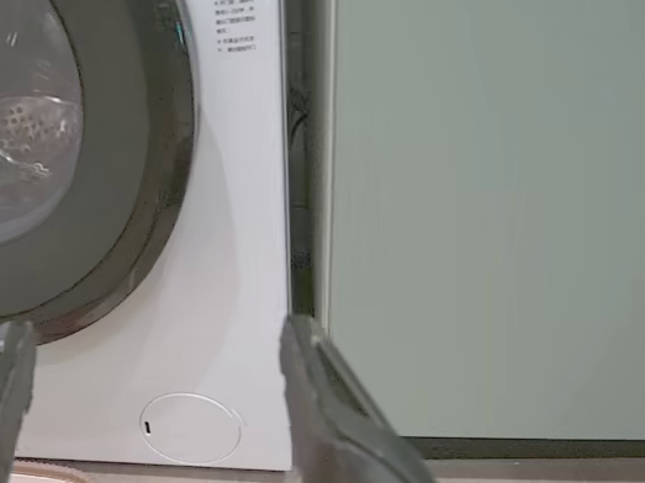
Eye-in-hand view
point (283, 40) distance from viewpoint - 46 centimeters
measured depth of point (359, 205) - 54 centimeters
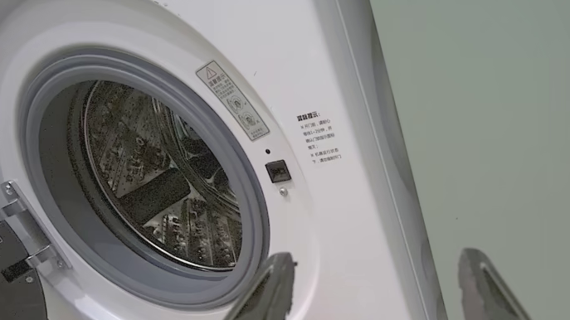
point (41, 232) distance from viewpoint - 63 centimeters
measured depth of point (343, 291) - 43 centimeters
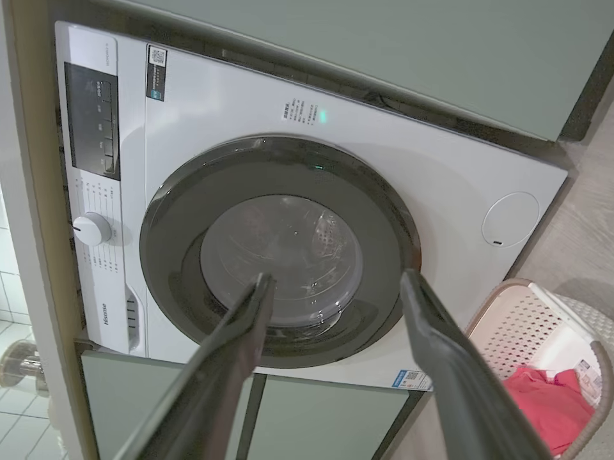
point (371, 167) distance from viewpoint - 50 centimeters
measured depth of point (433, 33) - 43 centimeters
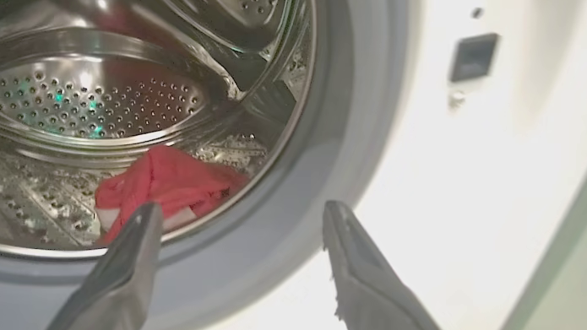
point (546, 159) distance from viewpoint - 24 centimeters
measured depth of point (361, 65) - 18 centimeters
